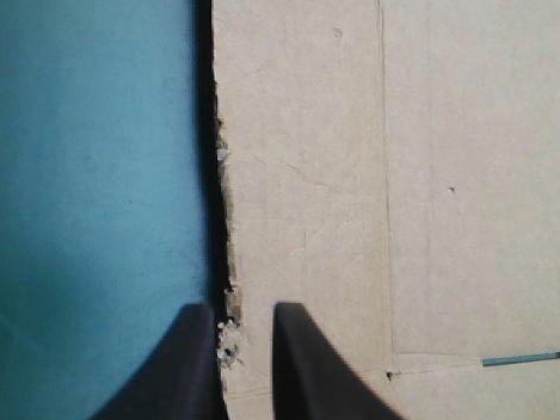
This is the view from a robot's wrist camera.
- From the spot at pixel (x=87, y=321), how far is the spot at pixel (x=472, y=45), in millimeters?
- 254mm or so.
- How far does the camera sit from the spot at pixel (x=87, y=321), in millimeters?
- 240mm, roughly.
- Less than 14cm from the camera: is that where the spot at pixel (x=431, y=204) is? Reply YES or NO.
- NO
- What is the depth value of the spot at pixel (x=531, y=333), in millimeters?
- That's 345mm.
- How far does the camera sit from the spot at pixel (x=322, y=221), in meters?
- 0.292m from the camera.
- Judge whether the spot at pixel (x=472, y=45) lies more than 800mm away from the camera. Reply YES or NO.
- NO
